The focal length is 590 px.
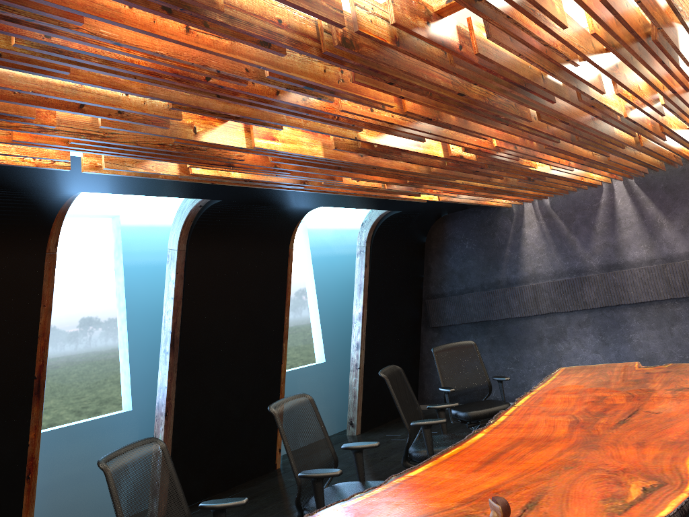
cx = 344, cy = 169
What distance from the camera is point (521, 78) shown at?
3.42 meters

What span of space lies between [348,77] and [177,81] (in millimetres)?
944

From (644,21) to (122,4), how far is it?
276 cm

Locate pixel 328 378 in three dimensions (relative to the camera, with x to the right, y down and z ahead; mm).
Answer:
(-255, 3225, 9123)

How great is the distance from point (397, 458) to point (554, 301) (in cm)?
327

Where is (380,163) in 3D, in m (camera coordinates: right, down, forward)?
(0.31, -0.05, 5.07)

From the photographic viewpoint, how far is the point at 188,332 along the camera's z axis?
6304 millimetres

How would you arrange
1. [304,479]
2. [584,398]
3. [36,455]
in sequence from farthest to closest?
[36,455], [584,398], [304,479]

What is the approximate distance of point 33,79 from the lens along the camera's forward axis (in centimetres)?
266

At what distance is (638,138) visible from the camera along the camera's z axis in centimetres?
596

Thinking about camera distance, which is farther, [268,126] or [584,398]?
[584,398]

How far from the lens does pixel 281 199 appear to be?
252 inches

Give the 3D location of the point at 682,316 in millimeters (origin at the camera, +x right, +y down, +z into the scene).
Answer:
(4328, 1878, 7554)

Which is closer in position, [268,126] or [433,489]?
[433,489]

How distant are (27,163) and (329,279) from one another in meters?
6.60

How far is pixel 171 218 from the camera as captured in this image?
25.2ft

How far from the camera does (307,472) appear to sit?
12.3ft

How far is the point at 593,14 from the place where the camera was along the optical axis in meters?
2.72

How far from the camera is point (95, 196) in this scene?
695cm

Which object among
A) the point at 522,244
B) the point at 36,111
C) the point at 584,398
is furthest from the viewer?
the point at 522,244

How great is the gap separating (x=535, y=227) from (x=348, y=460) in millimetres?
4220

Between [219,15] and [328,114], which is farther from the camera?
[328,114]

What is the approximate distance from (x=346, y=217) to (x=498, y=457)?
23.7 ft
